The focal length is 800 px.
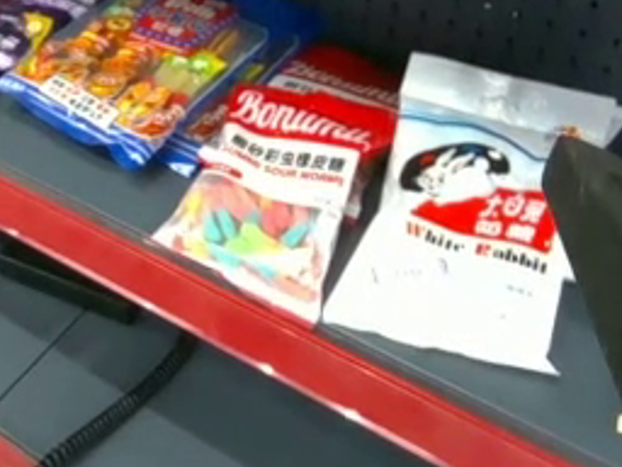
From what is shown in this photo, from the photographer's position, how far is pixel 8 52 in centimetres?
67.0

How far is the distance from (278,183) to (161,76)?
5.92 inches

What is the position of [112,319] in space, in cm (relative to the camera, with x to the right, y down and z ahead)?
(-24.8, 11.0, 99.4)

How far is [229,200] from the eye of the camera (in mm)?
565

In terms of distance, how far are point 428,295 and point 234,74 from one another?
0.824 ft

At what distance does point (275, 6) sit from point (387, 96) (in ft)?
0.436

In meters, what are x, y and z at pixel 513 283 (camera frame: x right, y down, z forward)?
(0.123, 0.030, 0.528)

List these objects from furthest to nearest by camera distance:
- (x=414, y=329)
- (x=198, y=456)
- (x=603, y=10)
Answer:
1. (x=198, y=456)
2. (x=603, y=10)
3. (x=414, y=329)

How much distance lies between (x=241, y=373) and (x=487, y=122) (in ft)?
1.618

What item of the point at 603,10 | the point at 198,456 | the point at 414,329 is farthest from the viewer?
the point at 198,456

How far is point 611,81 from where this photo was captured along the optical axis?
25.89 inches

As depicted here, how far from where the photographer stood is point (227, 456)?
900 mm

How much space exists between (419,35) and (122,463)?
1.803 feet

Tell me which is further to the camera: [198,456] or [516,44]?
[198,456]

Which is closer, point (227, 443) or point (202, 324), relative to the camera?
point (202, 324)

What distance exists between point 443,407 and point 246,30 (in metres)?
0.358

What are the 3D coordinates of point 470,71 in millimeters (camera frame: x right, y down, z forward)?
(113, -117, 603)

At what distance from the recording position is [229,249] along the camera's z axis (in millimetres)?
546

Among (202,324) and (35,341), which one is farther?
(35,341)

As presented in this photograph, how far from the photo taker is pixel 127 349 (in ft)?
3.181

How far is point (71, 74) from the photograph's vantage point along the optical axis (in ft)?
2.052

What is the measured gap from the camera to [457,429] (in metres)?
0.502

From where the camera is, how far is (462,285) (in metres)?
0.526
